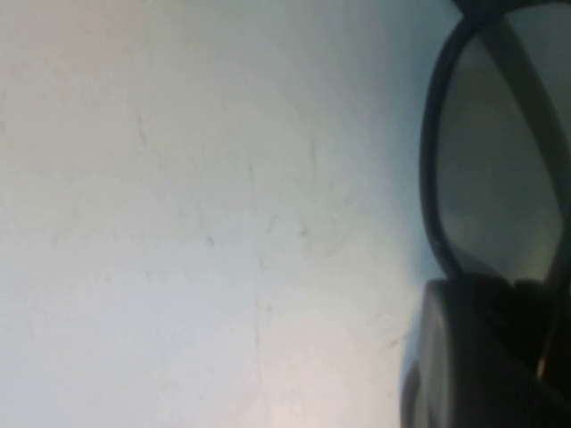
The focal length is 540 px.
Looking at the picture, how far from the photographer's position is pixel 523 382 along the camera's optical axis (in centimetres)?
7.0

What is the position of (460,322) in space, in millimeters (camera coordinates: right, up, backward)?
(30, -16, -92)

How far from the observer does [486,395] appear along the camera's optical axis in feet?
0.21

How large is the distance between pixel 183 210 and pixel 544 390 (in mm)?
86

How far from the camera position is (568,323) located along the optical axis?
0.321ft

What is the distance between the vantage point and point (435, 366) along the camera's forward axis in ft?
0.35

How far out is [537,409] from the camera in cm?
6.1

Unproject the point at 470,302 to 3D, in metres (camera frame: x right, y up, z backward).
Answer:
(0.035, -0.014, -0.101)

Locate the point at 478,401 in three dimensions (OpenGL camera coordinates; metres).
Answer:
(0.023, -0.021, -0.063)

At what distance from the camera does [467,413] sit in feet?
0.20

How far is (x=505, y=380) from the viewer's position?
7.1 centimetres

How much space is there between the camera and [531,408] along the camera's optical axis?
6.2 cm

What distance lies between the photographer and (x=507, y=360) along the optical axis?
3.06 inches
